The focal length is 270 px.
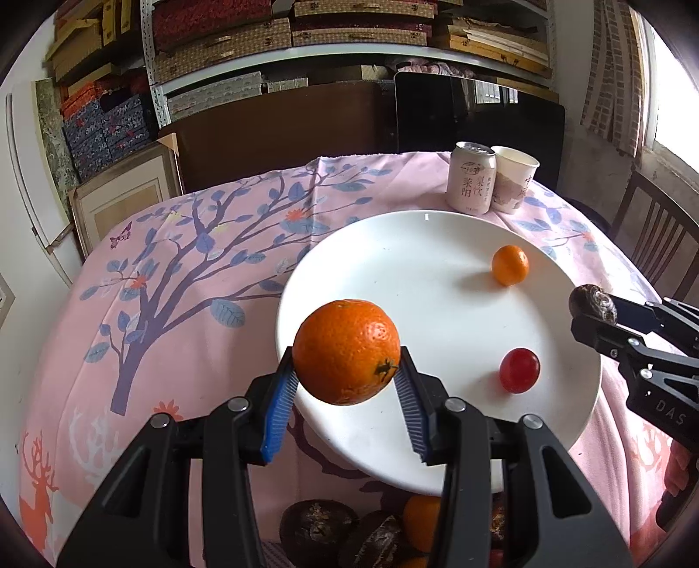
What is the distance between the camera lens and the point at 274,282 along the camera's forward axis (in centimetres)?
25.7

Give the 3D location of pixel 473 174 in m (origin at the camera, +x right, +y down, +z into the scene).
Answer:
(0.158, -0.140, 0.285)

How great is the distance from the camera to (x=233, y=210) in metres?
0.37

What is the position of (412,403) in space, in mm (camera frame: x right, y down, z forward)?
(22, 39, 82)

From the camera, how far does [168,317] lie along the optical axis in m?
0.23

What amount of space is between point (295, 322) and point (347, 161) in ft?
1.29

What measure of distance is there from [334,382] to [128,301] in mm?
301

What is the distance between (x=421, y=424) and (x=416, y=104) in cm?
105.8

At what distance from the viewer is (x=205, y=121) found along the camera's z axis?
781 mm

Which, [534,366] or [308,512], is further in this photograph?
[534,366]

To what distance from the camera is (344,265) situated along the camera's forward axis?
0.772 feet

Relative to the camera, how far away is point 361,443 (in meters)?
0.12

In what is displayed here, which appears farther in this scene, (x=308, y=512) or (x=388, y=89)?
(x=388, y=89)

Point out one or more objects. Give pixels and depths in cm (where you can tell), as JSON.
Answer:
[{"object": "blown-out window", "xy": [673, 88]}, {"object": "plate", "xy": [393, 262], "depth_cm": 25.0}]

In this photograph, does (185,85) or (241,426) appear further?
(185,85)

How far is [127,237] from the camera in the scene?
36.0cm

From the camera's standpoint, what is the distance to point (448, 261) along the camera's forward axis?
0.25m

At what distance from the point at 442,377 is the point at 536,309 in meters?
0.12
